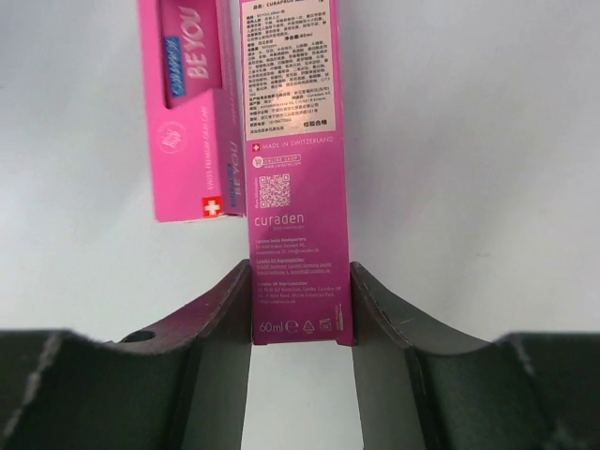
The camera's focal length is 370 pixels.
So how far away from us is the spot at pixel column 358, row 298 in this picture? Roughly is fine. approximately 11 cm
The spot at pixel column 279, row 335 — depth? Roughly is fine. approximately 13 cm
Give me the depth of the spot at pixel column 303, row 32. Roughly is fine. approximately 13 cm
